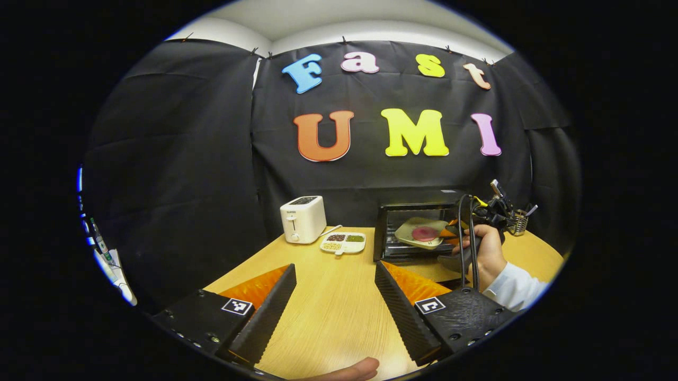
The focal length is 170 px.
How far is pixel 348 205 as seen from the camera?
79.5 centimetres

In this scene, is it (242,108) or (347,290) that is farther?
(242,108)

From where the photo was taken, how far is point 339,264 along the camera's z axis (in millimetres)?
444

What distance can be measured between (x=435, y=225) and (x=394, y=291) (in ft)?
1.690

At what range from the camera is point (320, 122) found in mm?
786

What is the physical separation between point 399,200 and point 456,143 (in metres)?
0.575

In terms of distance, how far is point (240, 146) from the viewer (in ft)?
2.235

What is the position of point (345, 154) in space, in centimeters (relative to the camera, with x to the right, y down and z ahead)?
(3.9, -21.5, 78.9)

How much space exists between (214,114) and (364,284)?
0.905 metres

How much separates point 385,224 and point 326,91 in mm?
805

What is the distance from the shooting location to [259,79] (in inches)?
27.14

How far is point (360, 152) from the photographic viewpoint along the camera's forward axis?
0.779 m

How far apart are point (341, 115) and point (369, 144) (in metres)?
0.219

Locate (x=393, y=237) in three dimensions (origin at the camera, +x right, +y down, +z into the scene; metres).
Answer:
(0.174, 0.155, 0.488)

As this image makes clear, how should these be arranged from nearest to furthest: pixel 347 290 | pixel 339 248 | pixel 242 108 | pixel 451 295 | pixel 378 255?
pixel 451 295
pixel 347 290
pixel 378 255
pixel 339 248
pixel 242 108

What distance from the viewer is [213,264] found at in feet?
1.842

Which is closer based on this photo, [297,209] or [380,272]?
[380,272]

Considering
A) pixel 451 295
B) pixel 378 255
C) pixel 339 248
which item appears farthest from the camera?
pixel 339 248

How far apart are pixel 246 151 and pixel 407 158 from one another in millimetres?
773

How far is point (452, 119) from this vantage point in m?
0.639

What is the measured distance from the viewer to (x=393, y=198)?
45.0cm

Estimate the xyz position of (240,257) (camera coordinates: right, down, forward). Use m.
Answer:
(-0.486, 0.364, 0.694)

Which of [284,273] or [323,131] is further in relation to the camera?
[323,131]
